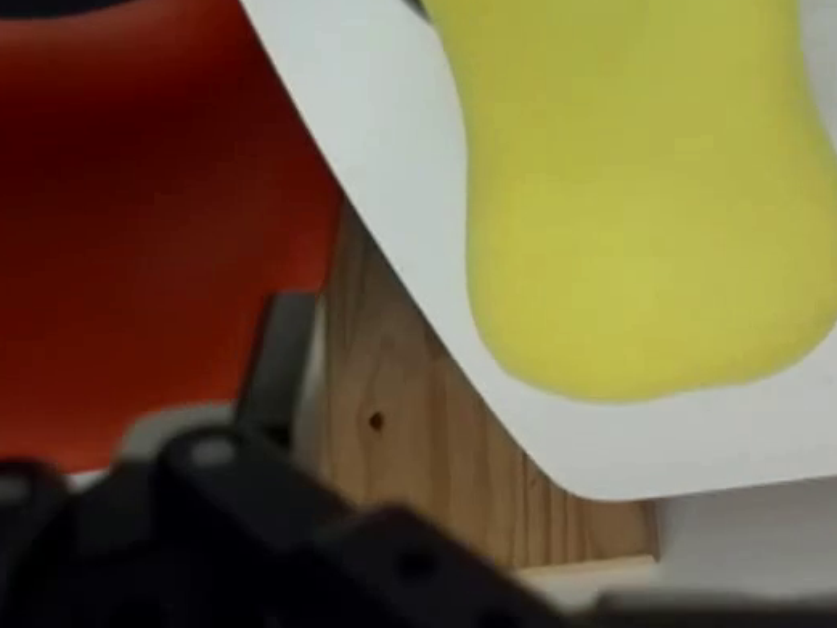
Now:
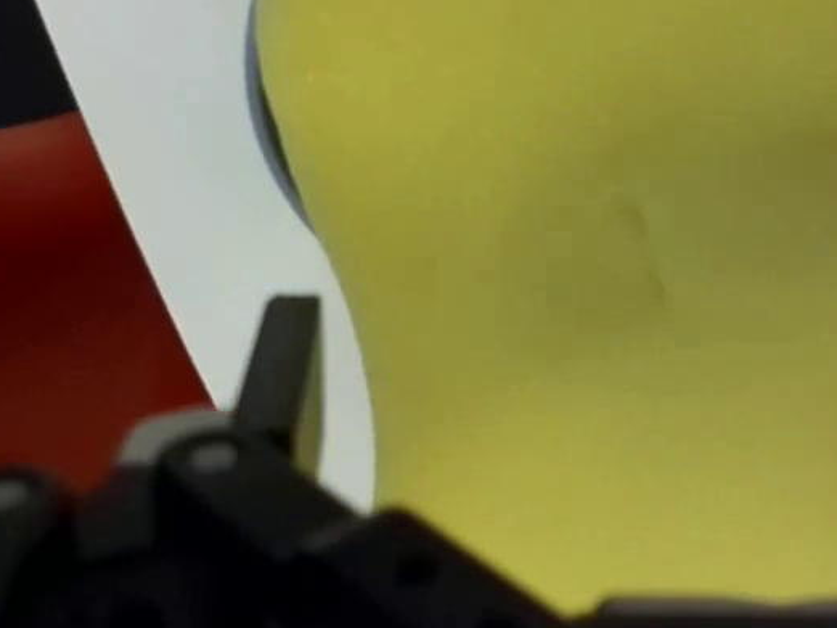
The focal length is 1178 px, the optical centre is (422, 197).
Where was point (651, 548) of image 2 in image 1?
[656, 175]
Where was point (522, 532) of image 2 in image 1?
[569, 174]
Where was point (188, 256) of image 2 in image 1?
[309, 60]
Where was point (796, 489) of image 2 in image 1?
[749, 125]
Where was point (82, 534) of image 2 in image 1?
on the gripper
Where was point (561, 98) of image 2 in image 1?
out of view
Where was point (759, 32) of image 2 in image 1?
out of view
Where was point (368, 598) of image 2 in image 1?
on the gripper
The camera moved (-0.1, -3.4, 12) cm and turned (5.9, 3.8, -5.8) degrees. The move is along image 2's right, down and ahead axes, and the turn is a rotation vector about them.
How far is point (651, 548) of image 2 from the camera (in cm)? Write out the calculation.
Match in image 1: (656, 175)
Lens distortion: small
With the camera's turn undone = (656, 175) rotated by (-5.9, -3.8, 5.8) degrees = (572, 316)
Shift in y = 316 - 548 = -232 px
Pixels from centre = 316 - 197 = 119 px
Depth = (focal length * move down - pixels from centre * move ahead) / shift = (1178 * (-3.4) - 119 * 12) / (-232) = (-4005.2 - 1428) / (-232) = -5433.2 / (-232) = 23.4 cm
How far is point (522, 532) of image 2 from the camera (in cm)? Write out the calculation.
Match in image 1: (569, 174)
Lens distortion: small
With the camera's turn undone = (569, 174) rotated by (-5.9, -3.8, 5.8) degrees = (486, 306)
Shift in y = 306 - 532 = -226 px
Pixels from centre = 306 - 197 = 109 px
Depth = (focal length * move down - pixels from centre * move ahead) / shift = (1178 * (-3.4) - 109 * 12) / (-226) = (-4005.2 - 1308) / (-226) = -5313.2 / (-226) = 23.5 cm
